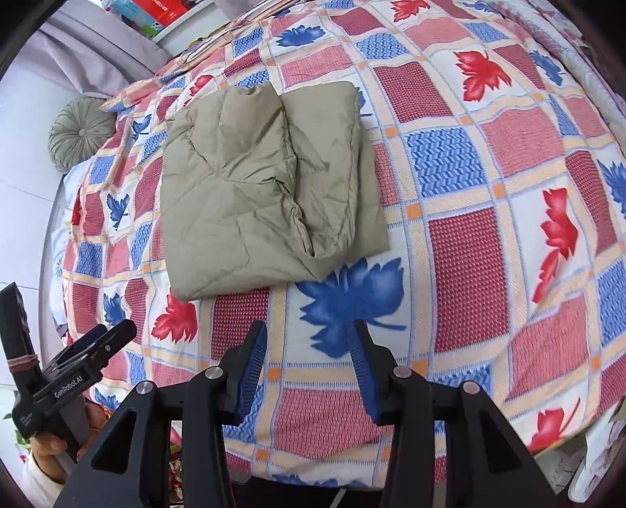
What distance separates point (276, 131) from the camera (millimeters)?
234 millimeters
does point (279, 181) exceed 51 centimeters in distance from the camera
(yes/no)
No
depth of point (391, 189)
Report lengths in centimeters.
27.4 centimeters
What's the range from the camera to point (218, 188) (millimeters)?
245 millimeters
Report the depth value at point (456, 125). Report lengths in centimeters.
25.0 centimeters
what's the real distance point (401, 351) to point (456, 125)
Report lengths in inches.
12.4 inches
